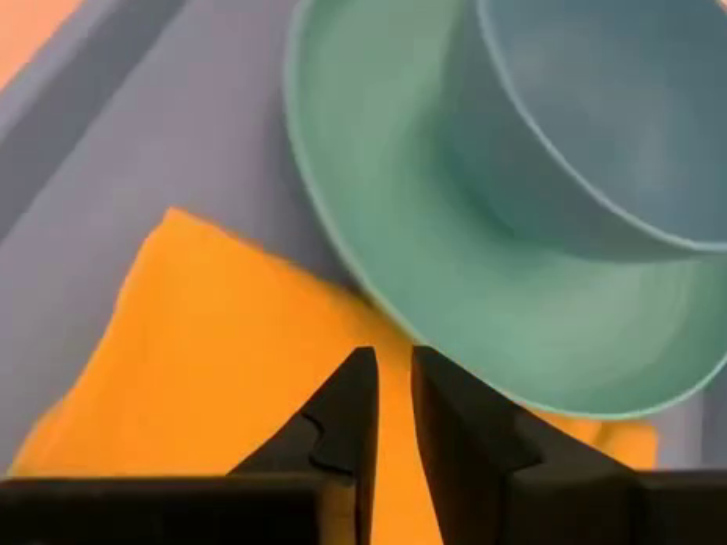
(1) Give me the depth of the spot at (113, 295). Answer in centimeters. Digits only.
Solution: 17.6
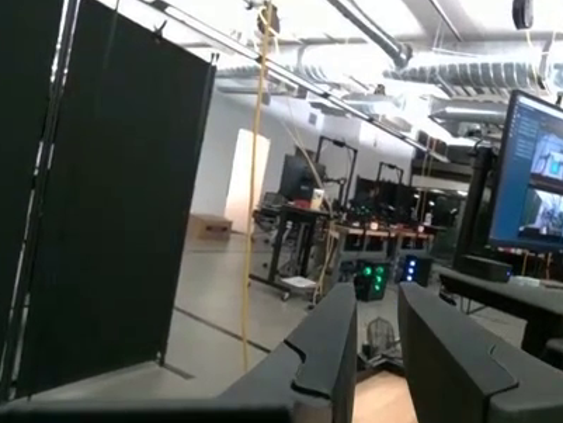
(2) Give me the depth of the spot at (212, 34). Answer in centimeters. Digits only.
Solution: 440.6
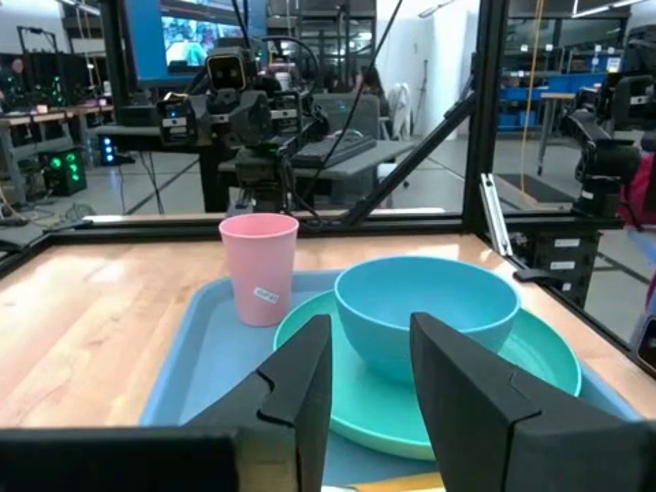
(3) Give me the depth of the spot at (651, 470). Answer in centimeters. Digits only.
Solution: 3.7
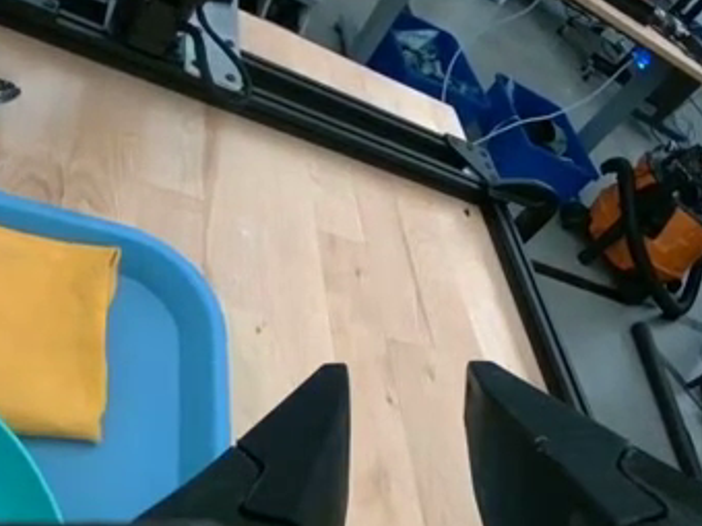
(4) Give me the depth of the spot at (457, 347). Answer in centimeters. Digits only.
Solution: 52.4
